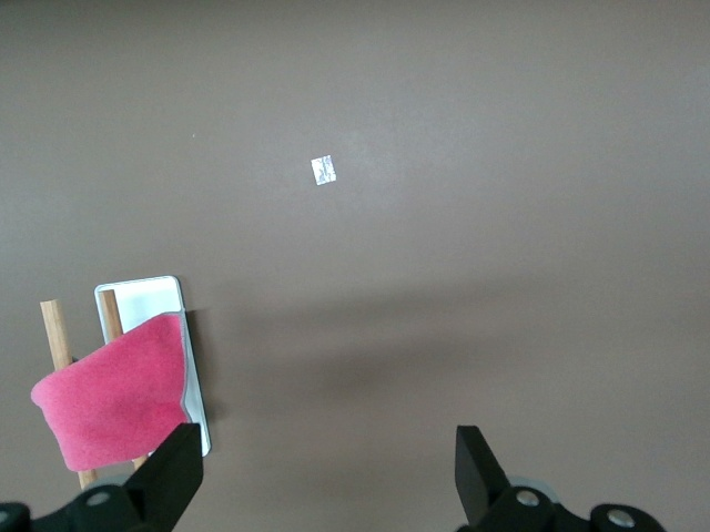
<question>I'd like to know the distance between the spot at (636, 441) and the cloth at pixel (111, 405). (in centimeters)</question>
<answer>62.5 centimeters</answer>
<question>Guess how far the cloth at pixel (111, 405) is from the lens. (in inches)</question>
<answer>17.0 inches</answer>
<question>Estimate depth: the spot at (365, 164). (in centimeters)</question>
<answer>51.6 centimeters</answer>
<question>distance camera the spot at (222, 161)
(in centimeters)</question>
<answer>52.1 centimeters</answer>
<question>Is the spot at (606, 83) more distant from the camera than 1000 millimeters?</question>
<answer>no</answer>
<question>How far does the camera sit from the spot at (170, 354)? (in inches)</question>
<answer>18.8 inches</answer>
